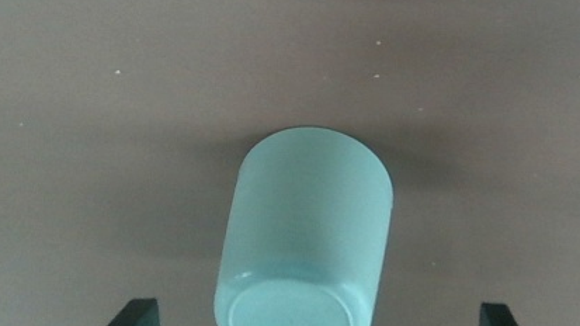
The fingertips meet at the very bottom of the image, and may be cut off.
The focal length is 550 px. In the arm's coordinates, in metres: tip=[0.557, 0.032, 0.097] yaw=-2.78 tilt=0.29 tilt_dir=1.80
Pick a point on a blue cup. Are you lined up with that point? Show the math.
Blue cup: pixel (315, 193)
Spot straight below the gripper: (330, 267)
Gap right in the picture ≈ -0.009 m
Gap up in the picture ≈ 0.008 m
Picture right, in the arm's axes = (cos(yaw), sin(yaw)) = (cos(-2.78), sin(-2.78)) = (-0.935, -0.354)
Picture up, in the arm's axes = (-sin(yaw), cos(yaw)) = (0.354, -0.935)
Move = gap right · picture right + gap up · picture up = -0.009 · (-0.935, -0.354) + 0.008 · (0.354, -0.935) = (0.011, -0.004) m
Target = tip + move = (0.557, 0.032) + (0.011, -0.004) = (0.568, 0.028) m
Length of the move = √(0.011² + (-0.004)²) = 0.012 m
Lined up (within 0.02 m)? 0.012 < 0.02, so yes
